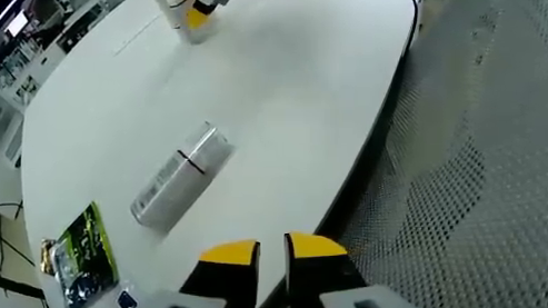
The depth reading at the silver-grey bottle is 0.204 meters.
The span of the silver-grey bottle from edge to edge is 0.046 meters.
